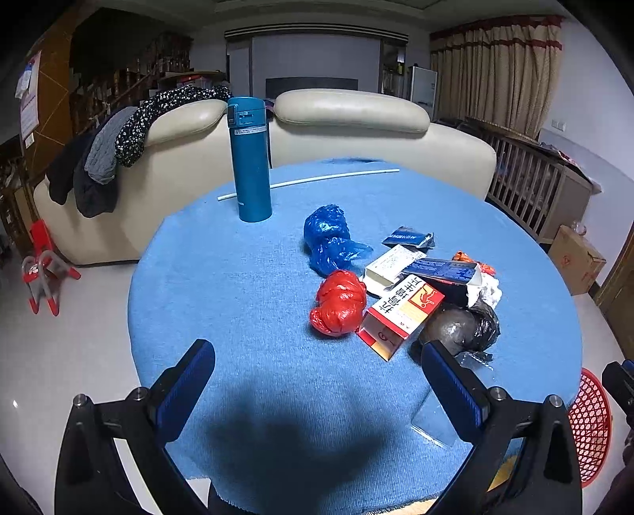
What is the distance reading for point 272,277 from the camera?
12.67 inches

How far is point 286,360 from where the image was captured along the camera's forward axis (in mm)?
228

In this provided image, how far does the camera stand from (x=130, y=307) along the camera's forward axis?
260mm

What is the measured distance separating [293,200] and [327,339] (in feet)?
1.16

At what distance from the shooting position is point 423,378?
8.28 inches

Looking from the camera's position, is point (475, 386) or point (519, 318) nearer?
point (475, 386)

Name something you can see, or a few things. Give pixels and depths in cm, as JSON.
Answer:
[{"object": "table", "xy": [238, 277], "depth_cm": 31.8}]

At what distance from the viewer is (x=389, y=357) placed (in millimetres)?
227

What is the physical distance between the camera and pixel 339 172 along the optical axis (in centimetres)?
67.0

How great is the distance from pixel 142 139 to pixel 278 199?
0.61 metres

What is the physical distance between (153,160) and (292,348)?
0.91 metres

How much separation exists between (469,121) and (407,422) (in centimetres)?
282.2

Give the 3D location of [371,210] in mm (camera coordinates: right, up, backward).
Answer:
(114, 127, -487)

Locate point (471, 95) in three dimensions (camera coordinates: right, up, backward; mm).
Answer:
(2316, 2646, -2360)

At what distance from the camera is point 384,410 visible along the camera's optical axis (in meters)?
0.19

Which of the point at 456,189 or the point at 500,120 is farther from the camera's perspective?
the point at 500,120

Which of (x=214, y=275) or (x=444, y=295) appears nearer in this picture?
(x=444, y=295)

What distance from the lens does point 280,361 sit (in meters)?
0.23
